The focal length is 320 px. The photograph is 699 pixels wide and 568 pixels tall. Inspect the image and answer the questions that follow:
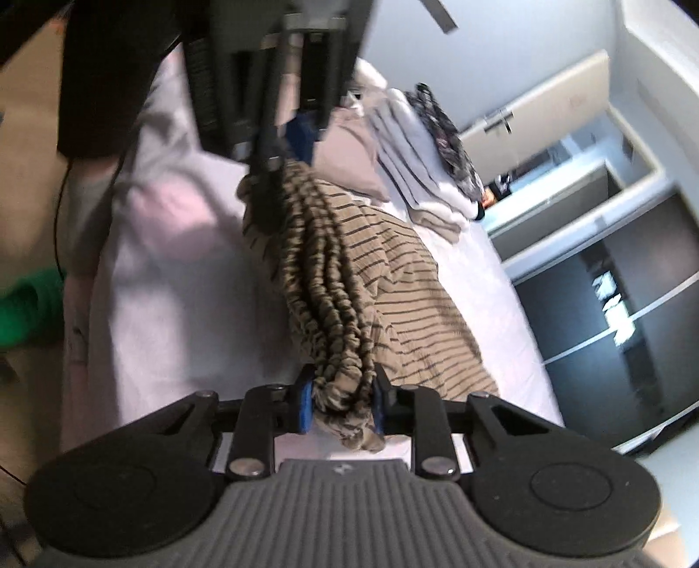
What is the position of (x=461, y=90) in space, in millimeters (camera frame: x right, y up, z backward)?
(765, 1338, -1759)

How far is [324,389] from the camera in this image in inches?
5.36

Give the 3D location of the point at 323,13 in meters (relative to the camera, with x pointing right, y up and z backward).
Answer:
(-0.009, 0.112, -0.095)

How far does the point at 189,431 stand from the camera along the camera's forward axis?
6.4cm

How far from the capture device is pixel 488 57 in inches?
59.83

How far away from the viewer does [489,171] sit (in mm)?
2540

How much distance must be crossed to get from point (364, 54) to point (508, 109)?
1145 mm

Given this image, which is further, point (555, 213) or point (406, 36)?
point (555, 213)

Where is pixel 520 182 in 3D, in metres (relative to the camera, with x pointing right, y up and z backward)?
(2.194, 1.384, -3.521)

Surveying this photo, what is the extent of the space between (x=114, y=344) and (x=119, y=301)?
0.093 feet

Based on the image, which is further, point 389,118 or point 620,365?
point 620,365

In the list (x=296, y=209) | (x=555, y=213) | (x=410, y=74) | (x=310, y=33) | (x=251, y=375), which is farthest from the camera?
(x=555, y=213)

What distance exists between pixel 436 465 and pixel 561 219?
177.33 inches

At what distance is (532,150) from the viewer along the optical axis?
7.695 feet

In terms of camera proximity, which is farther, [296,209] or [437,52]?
[437,52]

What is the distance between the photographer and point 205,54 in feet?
0.228

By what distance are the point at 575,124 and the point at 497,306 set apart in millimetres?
2369

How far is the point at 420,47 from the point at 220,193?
1.837 metres

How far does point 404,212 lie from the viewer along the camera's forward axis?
61.1 centimetres

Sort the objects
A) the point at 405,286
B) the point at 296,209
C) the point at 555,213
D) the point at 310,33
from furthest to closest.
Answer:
the point at 555,213 > the point at 405,286 > the point at 296,209 > the point at 310,33

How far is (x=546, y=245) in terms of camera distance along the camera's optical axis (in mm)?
2294

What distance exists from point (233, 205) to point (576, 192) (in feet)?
13.362

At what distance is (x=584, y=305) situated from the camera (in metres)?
2.115
